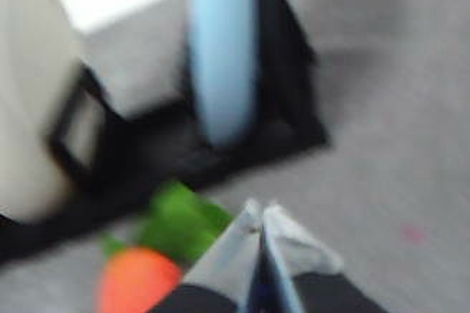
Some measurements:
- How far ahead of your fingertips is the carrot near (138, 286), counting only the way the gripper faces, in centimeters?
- Around 15.0 centimetres.
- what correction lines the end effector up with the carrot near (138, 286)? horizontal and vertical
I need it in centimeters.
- Left by 6.2 centimetres / down by 13.0 centimetres.
